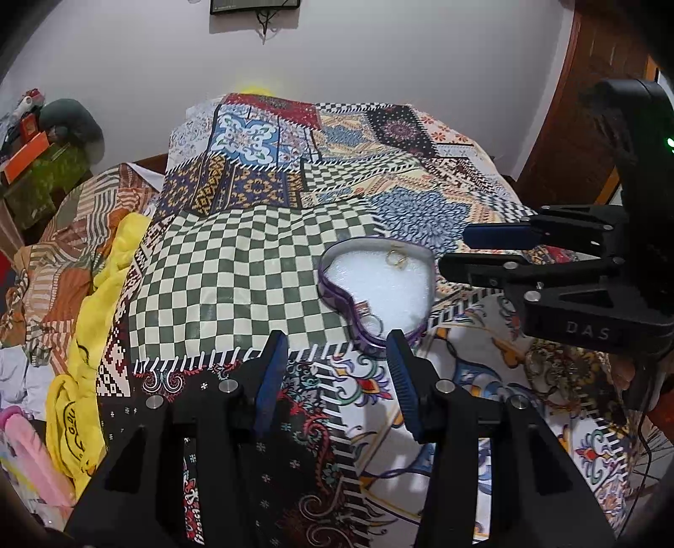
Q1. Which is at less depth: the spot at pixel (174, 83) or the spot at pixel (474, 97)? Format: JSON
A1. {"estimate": "spot at pixel (174, 83)"}

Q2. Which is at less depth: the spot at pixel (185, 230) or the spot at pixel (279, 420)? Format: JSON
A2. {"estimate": "spot at pixel (279, 420)"}

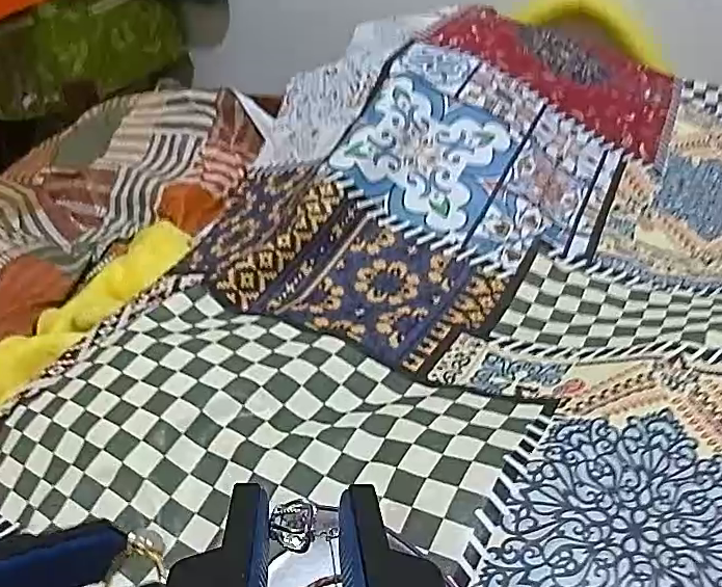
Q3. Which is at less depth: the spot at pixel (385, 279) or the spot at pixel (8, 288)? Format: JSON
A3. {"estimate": "spot at pixel (385, 279)"}

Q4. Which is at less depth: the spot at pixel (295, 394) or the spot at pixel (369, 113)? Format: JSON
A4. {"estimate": "spot at pixel (295, 394)"}

